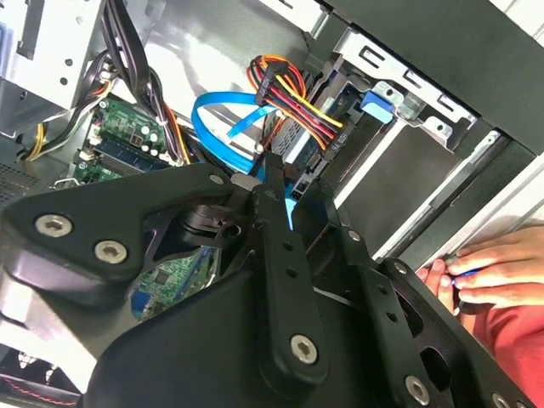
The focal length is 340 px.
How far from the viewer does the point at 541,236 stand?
1.272ft

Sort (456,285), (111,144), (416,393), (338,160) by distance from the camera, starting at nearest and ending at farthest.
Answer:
1. (416,393)
2. (338,160)
3. (111,144)
4. (456,285)

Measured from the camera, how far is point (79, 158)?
33.9 centimetres

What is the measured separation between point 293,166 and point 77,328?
0.493ft

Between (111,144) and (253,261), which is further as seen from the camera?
(111,144)

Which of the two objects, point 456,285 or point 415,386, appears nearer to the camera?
point 415,386

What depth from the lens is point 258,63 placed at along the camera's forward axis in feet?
0.61

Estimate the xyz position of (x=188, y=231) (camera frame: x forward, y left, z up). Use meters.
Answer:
(0.111, 0.027, -0.010)

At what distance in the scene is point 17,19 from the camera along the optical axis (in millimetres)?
148

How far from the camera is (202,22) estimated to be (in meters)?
0.29

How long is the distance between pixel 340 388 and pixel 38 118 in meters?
0.23

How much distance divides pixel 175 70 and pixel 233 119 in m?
0.07

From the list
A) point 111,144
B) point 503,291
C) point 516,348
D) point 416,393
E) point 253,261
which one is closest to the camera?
point 416,393

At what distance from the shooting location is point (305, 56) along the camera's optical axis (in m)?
0.31

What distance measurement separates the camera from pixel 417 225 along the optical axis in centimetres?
20.1

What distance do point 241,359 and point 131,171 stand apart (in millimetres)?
302

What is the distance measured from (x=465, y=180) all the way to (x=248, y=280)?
156mm

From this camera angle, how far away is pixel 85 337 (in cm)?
6.1

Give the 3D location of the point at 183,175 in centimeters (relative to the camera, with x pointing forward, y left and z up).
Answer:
(10.3, 2.7, 0.8)

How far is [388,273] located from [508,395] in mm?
44

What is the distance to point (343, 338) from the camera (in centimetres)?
7.9

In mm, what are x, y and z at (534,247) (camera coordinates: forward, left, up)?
(377, -298, -51)

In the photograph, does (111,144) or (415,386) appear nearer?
(415,386)
